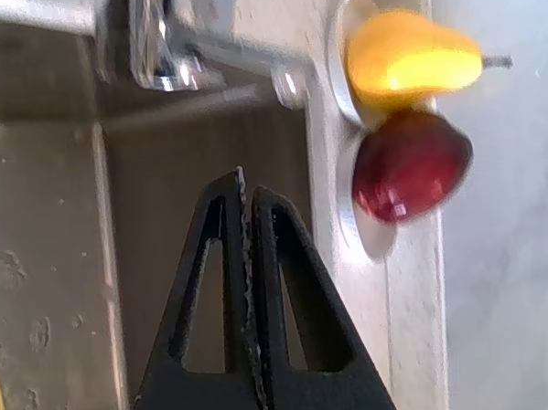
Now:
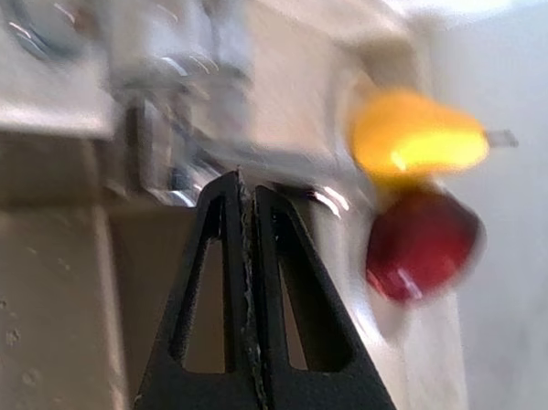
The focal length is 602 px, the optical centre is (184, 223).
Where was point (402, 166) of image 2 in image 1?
[395, 86]
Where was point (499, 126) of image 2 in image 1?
[495, 47]
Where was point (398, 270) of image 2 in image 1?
[387, 192]
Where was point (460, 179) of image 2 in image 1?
[452, 96]
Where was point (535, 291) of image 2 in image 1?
[521, 216]
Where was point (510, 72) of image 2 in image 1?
out of view
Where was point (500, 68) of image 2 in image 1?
out of view
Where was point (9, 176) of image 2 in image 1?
[2, 79]
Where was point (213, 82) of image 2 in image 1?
out of view
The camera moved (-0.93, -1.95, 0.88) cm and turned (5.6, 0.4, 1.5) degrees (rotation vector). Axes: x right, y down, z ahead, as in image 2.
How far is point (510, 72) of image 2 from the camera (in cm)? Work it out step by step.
In image 1: out of view, so can't triangulate
Estimated depth ≈ 47.6 cm
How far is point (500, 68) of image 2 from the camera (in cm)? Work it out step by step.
In image 1: out of view, so can't triangulate
Estimated depth ≈ 48.0 cm
